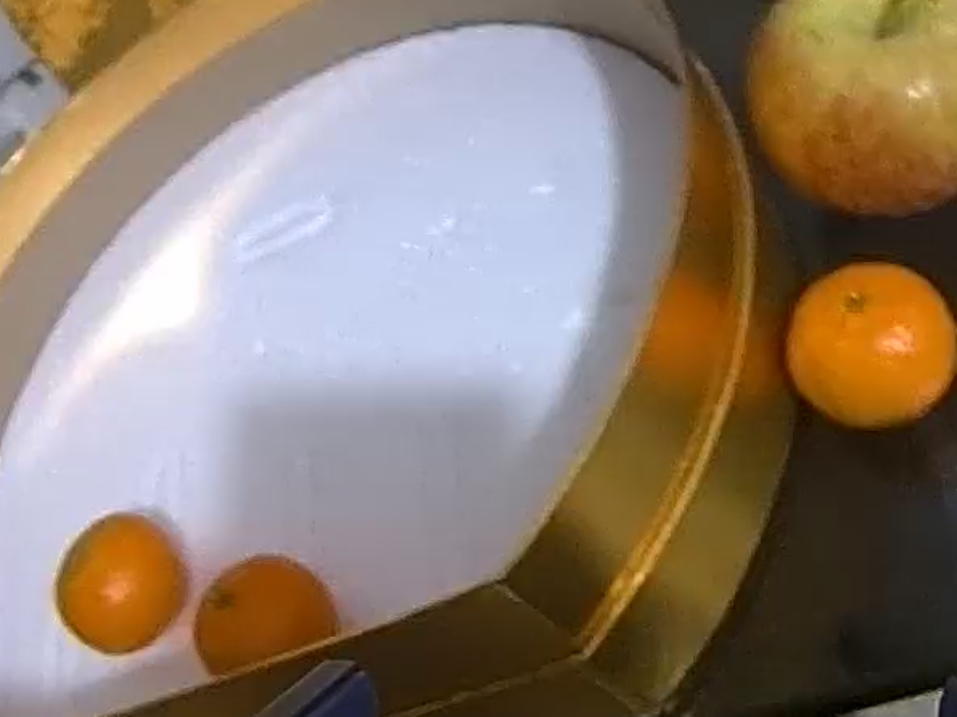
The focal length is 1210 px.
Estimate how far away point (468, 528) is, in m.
0.344
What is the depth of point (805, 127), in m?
0.324
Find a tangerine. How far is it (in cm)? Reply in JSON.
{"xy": [870, 344], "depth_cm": 31.0}
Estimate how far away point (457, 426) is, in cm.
36.5
